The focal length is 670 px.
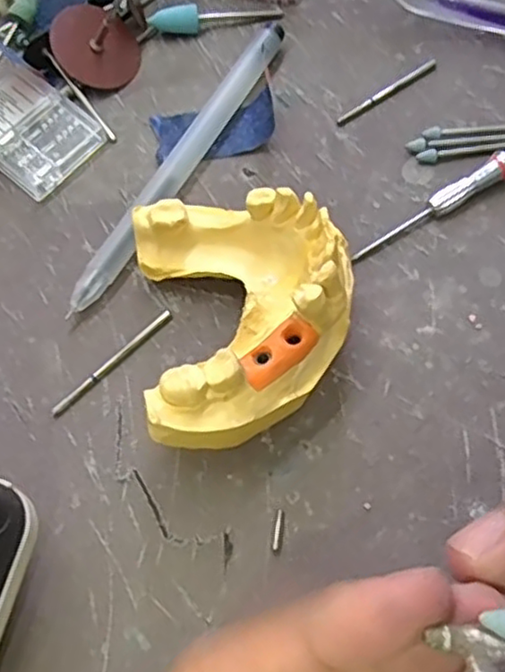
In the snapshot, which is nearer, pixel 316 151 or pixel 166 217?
pixel 166 217

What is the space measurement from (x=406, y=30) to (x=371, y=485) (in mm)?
167

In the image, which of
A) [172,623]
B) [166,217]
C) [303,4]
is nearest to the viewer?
[172,623]

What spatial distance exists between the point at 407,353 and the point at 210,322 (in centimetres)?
5.8

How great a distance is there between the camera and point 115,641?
0.550 ft

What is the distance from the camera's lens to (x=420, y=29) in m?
0.245

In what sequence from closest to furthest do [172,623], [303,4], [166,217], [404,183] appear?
[172,623] → [166,217] → [404,183] → [303,4]

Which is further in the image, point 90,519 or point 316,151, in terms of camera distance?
point 316,151

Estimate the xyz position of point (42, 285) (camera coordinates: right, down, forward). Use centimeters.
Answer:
(-6.6, -1.6, 20.9)

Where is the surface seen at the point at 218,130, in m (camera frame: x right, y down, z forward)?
(-0.012, -0.071, 0.229)

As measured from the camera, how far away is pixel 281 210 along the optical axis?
18.0 cm

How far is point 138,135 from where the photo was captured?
0.231 metres

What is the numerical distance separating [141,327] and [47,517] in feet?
0.193

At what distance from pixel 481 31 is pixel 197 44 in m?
0.104

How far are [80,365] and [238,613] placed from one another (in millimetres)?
81

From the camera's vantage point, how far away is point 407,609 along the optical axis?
112 millimetres

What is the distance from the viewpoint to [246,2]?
257 millimetres

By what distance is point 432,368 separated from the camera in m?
0.193

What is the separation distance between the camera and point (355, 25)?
0.815ft

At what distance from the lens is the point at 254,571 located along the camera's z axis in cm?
17.3

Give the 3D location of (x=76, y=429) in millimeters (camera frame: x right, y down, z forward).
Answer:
(-49, 26, 189)

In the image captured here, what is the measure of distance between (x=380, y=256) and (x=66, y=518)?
118 mm

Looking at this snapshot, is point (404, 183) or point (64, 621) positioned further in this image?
point (404, 183)
